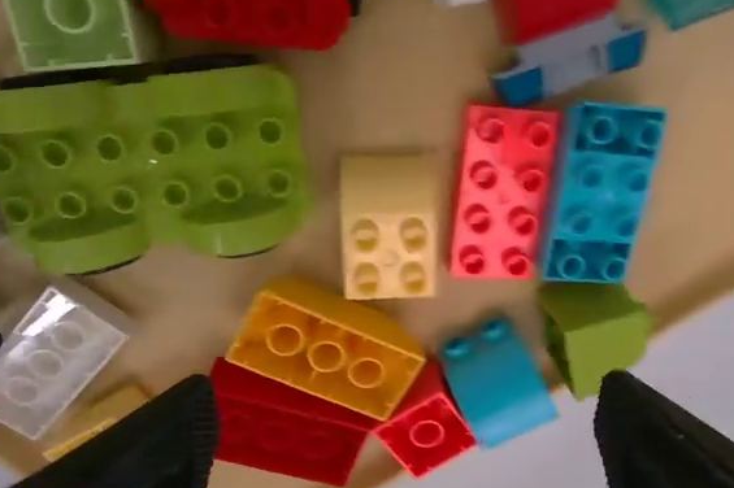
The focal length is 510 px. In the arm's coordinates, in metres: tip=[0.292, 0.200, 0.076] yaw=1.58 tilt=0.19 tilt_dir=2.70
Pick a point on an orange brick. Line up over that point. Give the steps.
Orange brick: at (326, 348)
Where the gripper would land: (390, 251)
Offset right in the image ≈ -0.024 m
Offset up in the image ≈ -0.041 m
Image right, in the arm's axes = (cos(yaw), sin(yaw)) = (cos(1.58), sin(1.58)) = (-0.009, 1.000)
Image up, in the arm's axes = (-sin(yaw), cos(yaw)) = (-1.000, -0.009)
Move = offset right × image right + offset up × image up = -0.024 × (-0.009, 1.000) + (-0.041) × (-1.000, -0.009) = (0.041, -0.024) m
New position = tip + move = (0.292, 0.200) + (0.041, -0.024) = (0.333, 0.176) m
Length of the move = √(0.041² + (-0.024)²) = 0.048 m
Already lined up (within 0.02 m)? 0.048 ≥ 0.02, so no
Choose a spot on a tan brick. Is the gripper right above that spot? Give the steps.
Tan brick: at (389, 227)
Where the gripper would land: (390, 251)
Offset right in the image ≈ 0.000 m
Offset up in the image ≈ 0.008 m
Image right, in the arm's axes = (cos(yaw), sin(yaw)) = (cos(1.58), sin(1.58)) = (-0.009, 1.000)
Image up, in the arm's axes = (-sin(yaw), cos(yaw)) = (-1.000, -0.009)
Move = offset right × image right + offset up × image up = 0.000 × (-0.009, 1.000) + 0.008 × (-1.000, -0.009) = (-0.008, 0.000) m
New position = tip + move = (0.292, 0.200) + (-0.008, 0.000) = (0.284, 0.200) m
Length of the move = √((-0.008)² + 0.000²) = 0.008 m
Lined up (within 0.02 m)? 0.008 < 0.02, so yes
